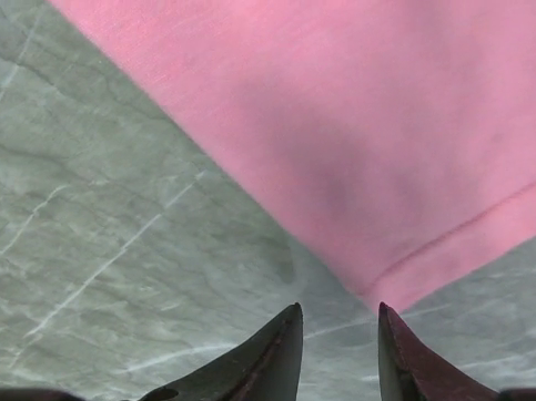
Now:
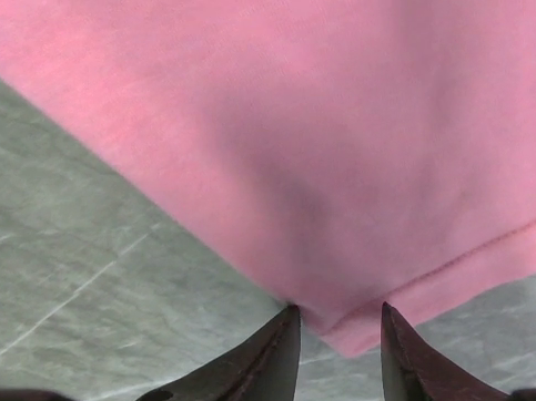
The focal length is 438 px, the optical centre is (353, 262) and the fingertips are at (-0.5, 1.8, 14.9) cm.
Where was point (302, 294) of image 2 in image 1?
[339, 249]
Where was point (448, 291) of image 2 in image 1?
[482, 246]
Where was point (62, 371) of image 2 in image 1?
[107, 336]
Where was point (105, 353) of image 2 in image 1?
[148, 316]
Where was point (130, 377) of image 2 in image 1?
[171, 343]
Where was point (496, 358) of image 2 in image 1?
[530, 324]
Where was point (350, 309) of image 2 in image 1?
[387, 264]
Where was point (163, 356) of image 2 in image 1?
[203, 319]
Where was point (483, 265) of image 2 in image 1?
[516, 217]
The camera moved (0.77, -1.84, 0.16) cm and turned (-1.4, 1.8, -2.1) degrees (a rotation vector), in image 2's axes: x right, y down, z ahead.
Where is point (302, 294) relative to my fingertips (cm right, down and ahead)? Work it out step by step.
Match in image 1: (339, 249)
Lens distortion: small
With the camera's turn undone = (339, 249) rotated by (1.4, -1.8, 2.1) degrees = (326, 237)
Shift in y = 237 − 294 = -57 px
Pixels from centre = 237 − 262 = -25 px
Depth = (focal length × move down − pixels from centre × move ahead) / shift = (438 × (-1.84) − (-25) × 0.16) / (-57) = (-805.92 − (-4)) / (-57) = -801.92 / (-57) = 14.1 cm
Right of the camera = (x − centre x) × depth / focal length = (302 − 353) × 14.1 / 438 = -1.6 cm
Down from the camera = (y − centre y) × depth / focal length = (294 − 262) × 14.1 / 438 = 1.0 cm
Offset = (right, down, depth) − fingertips = (-1.6, 1.0, 14.1) − (-0.5, 1.8, 14.9) = (-1.1, -0.8, -0.8) cm
Between the fingers? maybe
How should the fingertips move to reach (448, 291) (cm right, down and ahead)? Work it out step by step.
Match in image 1: (482, 246)
Lens distortion: small
With the camera's turn undone = (482, 246) rotated by (1.4, -1.8, 2.1) degrees = (468, 240)
Shift in y = 240 − 291 = -51 px
Pixels from centre = 240 − 262 = -22 px
Depth = (focal length × move down − pixels from centre × move ahead) / shift = (438 × (-1.84) − (-22) × 0.16) / (-51) = (-805.92 − (-3.52)) / (-51) = -802.4 / (-51) = 15.7 cm
Right of the camera = (x − centre x) × depth / focal length = (448 − 353) × 15.7 / 438 = 3.4 cm
Down from the camera = (y − centre y) × depth / focal length = (291 − 262) × 15.7 / 438 = 1.0 cm
Offset = (right, down, depth) − fingertips = (3.4, 1.0, 15.7) − (-0.5, 1.8, 14.9) = (3.9, -0.8, 0.8) cm
Between the fingers? maybe
